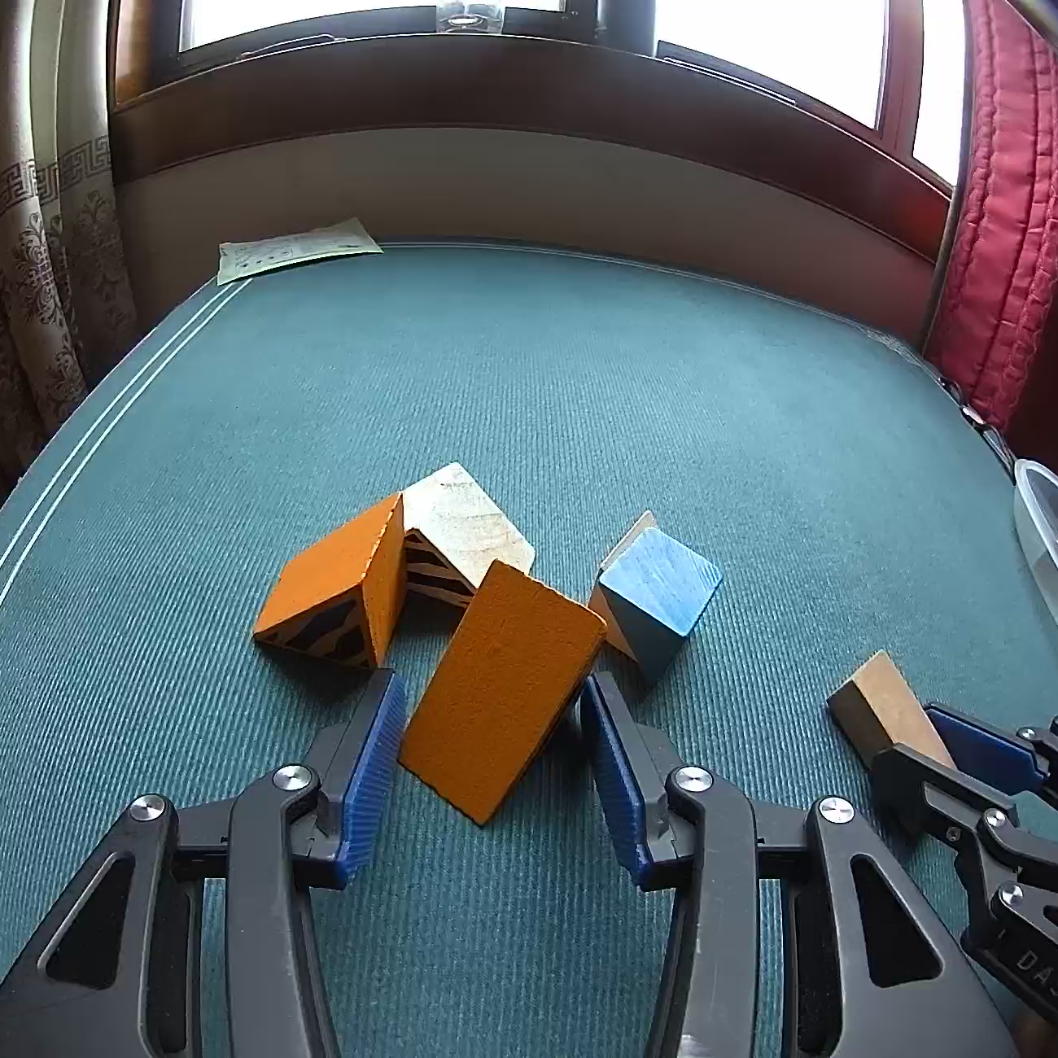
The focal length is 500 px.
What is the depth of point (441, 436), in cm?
20.7
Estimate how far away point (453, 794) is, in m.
0.113
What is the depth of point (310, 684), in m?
0.131
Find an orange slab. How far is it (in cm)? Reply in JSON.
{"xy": [522, 648], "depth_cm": 10.8}
